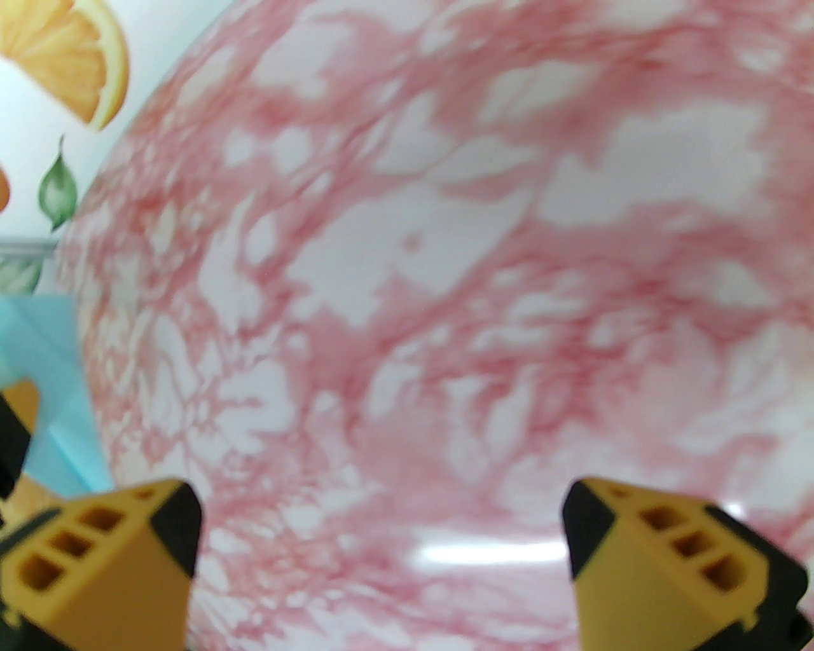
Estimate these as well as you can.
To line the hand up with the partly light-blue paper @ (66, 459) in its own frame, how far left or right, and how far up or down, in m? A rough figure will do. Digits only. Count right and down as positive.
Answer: [-0.23, 0.11]
